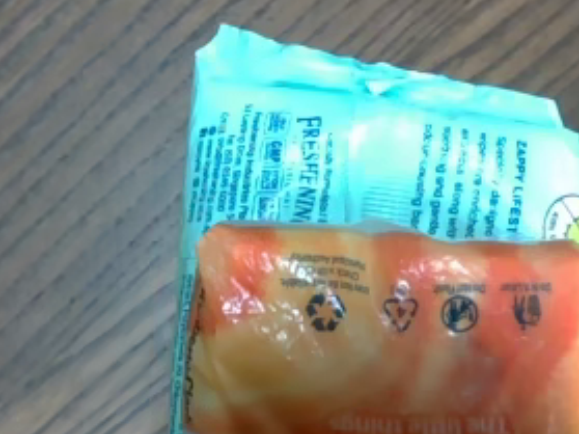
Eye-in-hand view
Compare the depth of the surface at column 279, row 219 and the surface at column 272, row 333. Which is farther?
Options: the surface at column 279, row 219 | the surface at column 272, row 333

the surface at column 279, row 219

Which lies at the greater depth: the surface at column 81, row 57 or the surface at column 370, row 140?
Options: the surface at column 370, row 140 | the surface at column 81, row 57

the surface at column 81, row 57

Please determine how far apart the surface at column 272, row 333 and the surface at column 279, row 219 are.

3.1 centimeters

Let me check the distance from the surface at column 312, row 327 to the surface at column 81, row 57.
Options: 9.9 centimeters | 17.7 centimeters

17.7 centimeters

